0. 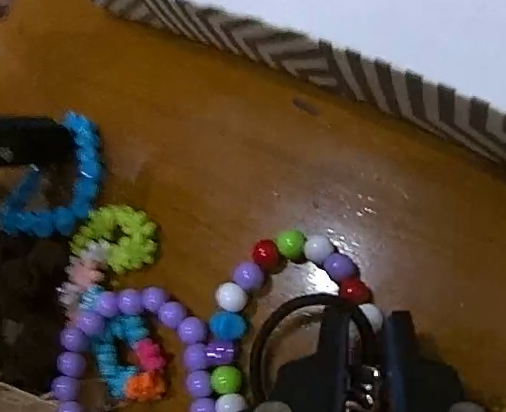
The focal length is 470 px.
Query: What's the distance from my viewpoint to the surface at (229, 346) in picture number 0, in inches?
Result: 5.7 in
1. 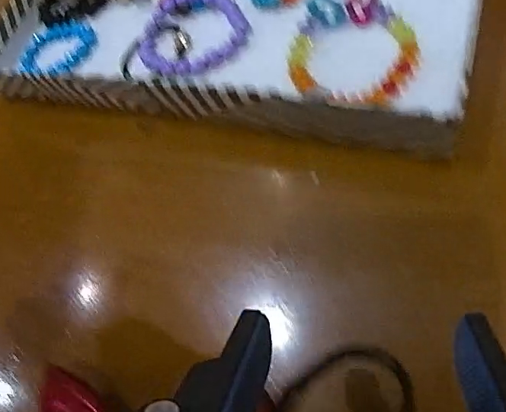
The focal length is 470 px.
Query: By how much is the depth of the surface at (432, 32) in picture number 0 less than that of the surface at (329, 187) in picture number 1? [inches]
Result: 1.6 in
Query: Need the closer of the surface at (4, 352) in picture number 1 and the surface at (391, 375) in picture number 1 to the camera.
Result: the surface at (391, 375) in picture number 1
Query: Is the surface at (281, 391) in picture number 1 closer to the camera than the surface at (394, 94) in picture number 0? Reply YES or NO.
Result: NO
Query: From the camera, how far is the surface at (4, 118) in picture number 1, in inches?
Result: 12.3 in
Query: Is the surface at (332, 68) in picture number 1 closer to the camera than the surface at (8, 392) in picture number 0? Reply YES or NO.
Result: NO
